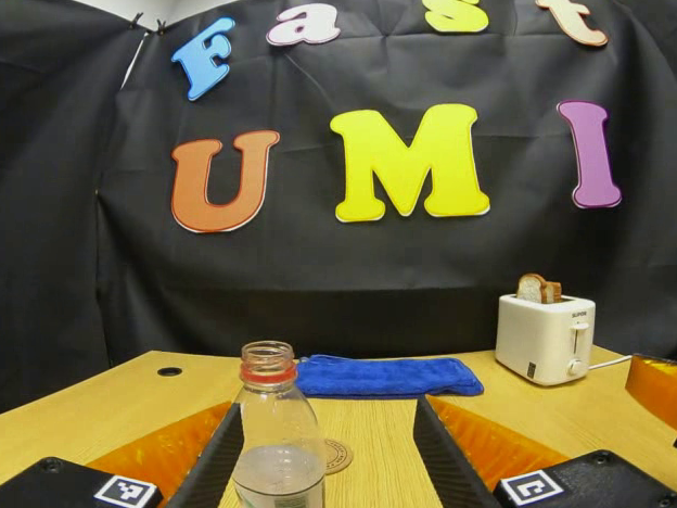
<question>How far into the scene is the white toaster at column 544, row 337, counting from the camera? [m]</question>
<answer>0.469</answer>
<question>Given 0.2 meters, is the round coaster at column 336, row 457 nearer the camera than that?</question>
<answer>No.</answer>
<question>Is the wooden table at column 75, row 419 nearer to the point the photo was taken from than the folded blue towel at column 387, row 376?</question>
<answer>Yes.</answer>
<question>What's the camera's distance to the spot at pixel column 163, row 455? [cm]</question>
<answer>8.9</answer>
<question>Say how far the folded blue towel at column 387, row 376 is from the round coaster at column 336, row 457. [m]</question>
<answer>0.244</answer>
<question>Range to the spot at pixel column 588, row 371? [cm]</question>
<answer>47.1</answer>
